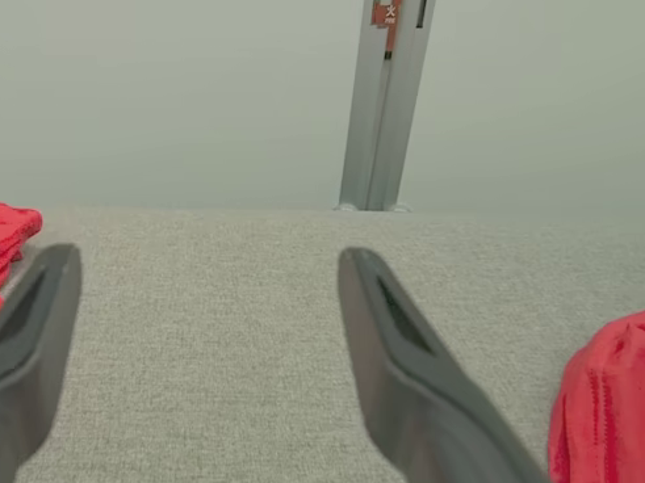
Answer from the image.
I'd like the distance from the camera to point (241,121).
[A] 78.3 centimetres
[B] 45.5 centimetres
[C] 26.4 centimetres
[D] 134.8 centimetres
[A] 78.3 centimetres
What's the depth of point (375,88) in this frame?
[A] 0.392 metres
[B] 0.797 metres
[B] 0.797 metres
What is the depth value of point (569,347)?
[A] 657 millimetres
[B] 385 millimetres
[B] 385 millimetres
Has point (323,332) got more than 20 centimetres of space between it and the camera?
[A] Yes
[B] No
[A] Yes
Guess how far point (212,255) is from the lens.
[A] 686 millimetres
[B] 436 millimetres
[B] 436 millimetres
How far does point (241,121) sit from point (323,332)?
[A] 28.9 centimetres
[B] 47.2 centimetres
[B] 47.2 centimetres
